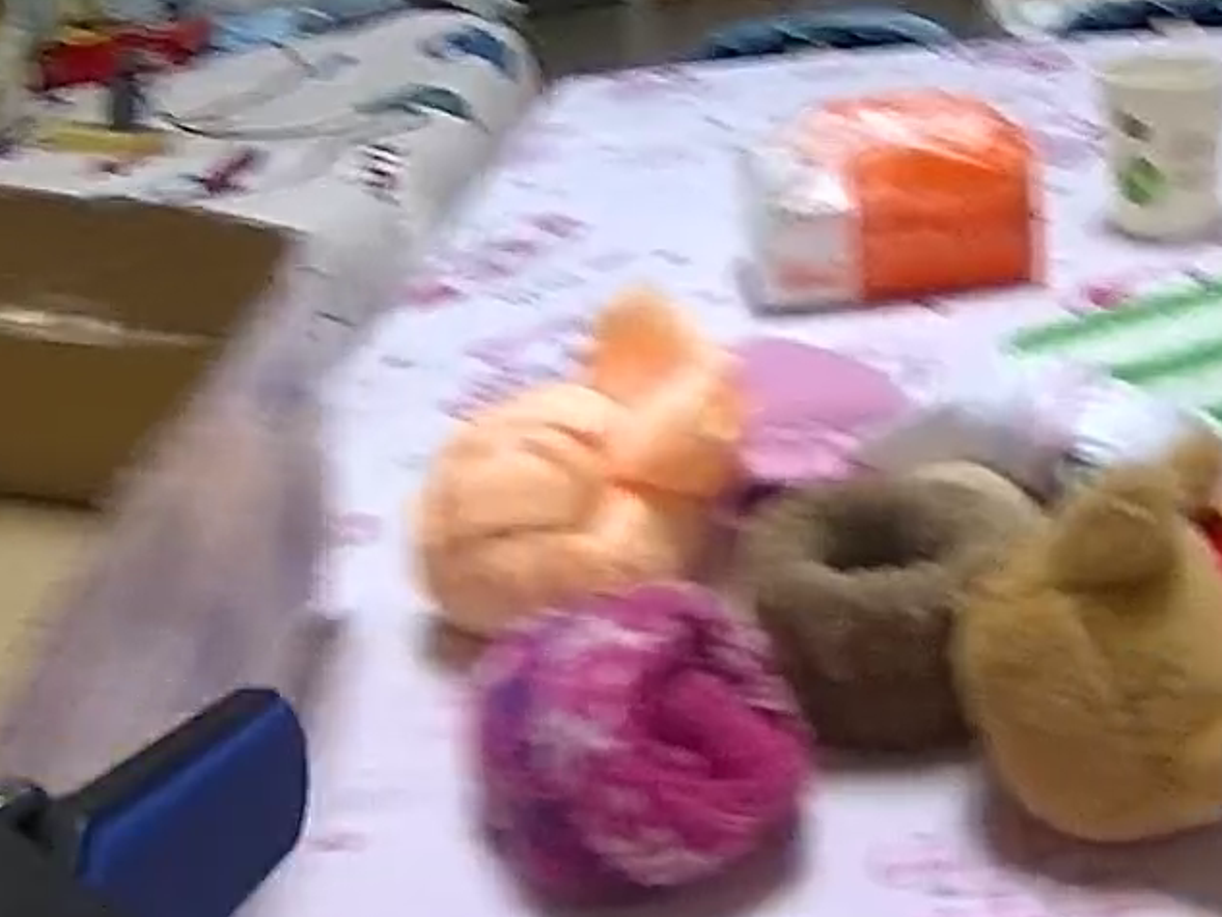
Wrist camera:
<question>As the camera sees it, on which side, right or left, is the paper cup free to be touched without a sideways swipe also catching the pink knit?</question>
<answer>Right</answer>
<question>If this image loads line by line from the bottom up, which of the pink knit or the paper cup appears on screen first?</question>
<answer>The pink knit</answer>
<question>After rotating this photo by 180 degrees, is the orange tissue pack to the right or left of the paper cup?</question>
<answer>Right</answer>
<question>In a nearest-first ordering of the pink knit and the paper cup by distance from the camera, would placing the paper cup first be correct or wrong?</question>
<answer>Wrong</answer>
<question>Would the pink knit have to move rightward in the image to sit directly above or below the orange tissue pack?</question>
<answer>Yes</answer>
